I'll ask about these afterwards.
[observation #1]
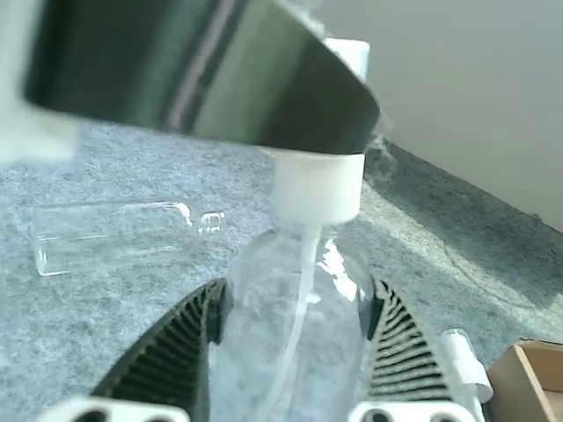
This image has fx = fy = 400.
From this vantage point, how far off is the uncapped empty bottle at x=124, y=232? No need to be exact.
around 0.27 m

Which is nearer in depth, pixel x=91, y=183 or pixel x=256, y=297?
pixel x=256, y=297

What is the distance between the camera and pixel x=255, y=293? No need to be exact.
around 0.10 m

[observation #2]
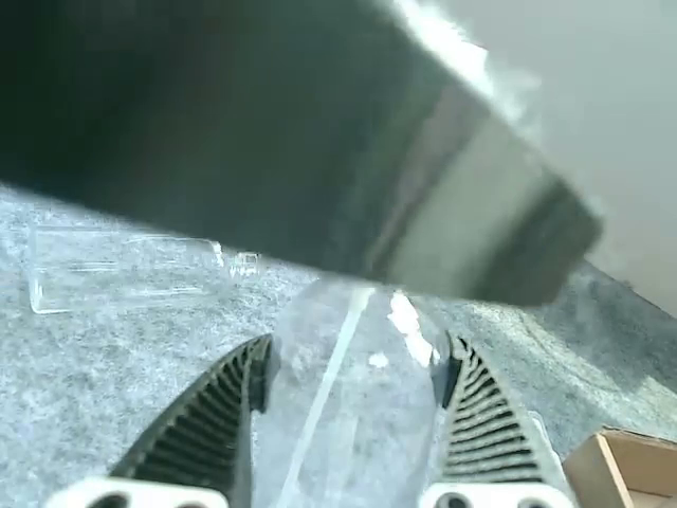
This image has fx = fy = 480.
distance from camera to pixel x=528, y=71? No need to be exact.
around 0.42 m

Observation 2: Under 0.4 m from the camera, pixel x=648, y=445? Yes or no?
yes

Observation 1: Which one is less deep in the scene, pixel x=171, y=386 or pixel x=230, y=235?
pixel x=171, y=386

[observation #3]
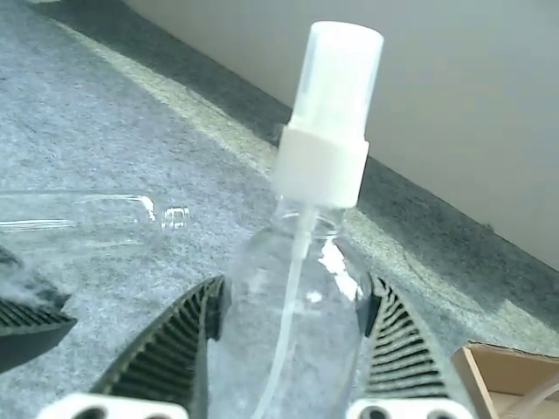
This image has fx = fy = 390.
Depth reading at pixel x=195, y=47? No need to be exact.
around 0.57 m

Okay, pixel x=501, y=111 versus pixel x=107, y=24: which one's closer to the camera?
pixel x=501, y=111

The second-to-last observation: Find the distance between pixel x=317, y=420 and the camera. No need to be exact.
around 0.10 m

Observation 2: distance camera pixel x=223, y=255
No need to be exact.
around 0.30 m

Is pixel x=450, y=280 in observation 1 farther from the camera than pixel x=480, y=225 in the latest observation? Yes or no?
no

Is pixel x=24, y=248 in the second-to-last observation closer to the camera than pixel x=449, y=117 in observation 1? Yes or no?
yes

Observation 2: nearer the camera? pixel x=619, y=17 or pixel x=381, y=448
pixel x=381, y=448

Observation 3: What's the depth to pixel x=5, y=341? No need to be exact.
around 0.10 m

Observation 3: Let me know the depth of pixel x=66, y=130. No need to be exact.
around 0.33 m

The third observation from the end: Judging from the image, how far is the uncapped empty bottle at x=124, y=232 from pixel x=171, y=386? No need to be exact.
around 0.22 m

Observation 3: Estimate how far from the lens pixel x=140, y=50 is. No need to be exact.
around 0.50 m

